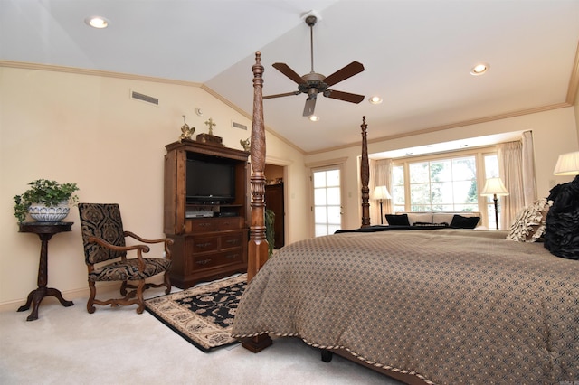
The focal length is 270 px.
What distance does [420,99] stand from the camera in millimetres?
4027

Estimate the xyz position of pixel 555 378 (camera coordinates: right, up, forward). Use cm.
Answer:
(95, -67, 96)

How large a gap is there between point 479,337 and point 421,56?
3.17 m

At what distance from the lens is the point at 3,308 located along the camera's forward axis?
2674 millimetres

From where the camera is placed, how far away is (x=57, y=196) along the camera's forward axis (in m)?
2.68

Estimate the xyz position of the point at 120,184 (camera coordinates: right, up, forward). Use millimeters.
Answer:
(-2179, 99, 3471)

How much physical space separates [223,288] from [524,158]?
4.84 meters

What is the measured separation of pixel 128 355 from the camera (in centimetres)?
184

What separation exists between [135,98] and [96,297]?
254 cm

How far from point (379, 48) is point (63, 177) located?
395 centimetres

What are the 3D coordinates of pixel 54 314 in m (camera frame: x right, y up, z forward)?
(-2.26, -1.17, 2.59)

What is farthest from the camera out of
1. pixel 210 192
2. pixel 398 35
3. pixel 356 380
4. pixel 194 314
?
pixel 210 192

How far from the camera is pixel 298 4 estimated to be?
2.62 m

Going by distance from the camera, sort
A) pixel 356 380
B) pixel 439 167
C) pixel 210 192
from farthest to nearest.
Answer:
pixel 439 167, pixel 210 192, pixel 356 380

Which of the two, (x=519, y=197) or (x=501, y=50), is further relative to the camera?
(x=519, y=197)

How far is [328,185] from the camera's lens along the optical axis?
6.12 metres

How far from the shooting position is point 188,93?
13.8 ft

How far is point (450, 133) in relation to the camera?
4559mm

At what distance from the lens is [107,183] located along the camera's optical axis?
3363mm

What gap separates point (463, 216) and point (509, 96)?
197 centimetres

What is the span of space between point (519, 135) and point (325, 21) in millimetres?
3631

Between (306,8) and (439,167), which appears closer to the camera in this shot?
(306,8)

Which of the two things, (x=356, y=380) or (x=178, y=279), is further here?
(x=178, y=279)
